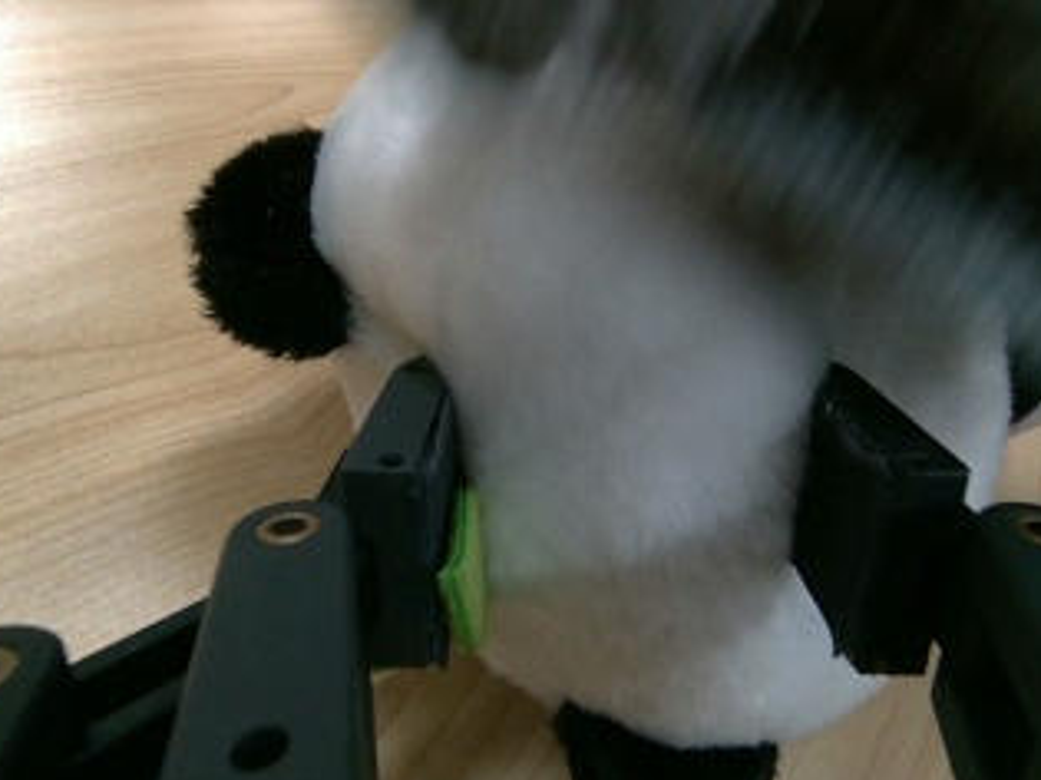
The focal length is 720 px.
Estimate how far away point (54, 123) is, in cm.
18.2
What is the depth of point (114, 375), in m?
0.148
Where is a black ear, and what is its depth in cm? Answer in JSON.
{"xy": [269, 285], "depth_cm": 12.1}
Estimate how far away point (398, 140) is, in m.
0.106
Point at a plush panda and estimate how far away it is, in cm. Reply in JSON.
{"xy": [507, 249], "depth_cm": 9.8}
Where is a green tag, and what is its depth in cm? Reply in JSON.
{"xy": [464, 570], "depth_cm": 8.5}
